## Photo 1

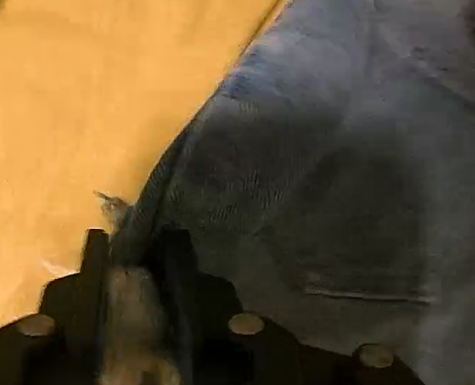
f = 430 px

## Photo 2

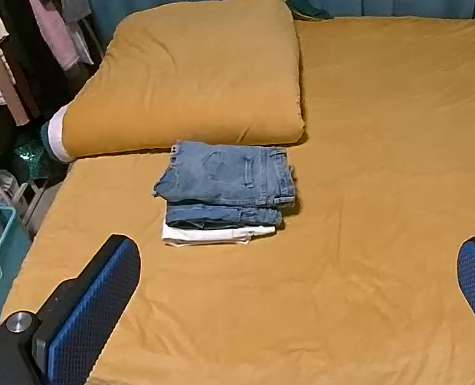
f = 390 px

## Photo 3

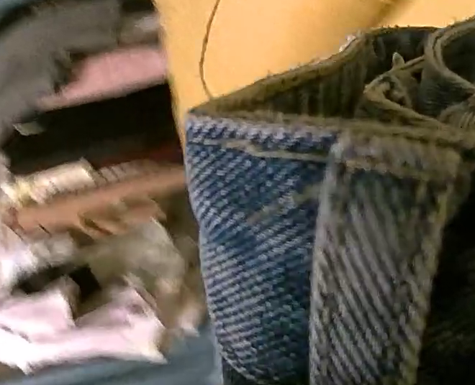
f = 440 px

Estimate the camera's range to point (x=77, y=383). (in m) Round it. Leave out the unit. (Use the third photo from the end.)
0.07
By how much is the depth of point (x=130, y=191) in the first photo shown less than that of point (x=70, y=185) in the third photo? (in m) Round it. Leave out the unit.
1.13
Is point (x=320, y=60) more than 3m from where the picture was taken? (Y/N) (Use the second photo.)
N.
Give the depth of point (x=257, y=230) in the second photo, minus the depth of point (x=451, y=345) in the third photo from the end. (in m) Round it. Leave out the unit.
0.86
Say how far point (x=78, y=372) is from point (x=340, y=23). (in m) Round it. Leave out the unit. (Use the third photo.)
1.70
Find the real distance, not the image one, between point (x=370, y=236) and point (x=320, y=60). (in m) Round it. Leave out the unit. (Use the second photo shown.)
0.93
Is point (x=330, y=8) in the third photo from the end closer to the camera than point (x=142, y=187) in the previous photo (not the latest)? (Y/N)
Y.
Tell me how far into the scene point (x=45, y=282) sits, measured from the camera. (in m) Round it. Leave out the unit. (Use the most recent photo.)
1.28
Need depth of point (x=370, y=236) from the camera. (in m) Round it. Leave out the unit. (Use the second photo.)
1.04
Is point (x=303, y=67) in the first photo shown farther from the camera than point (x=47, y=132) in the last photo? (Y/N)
N.
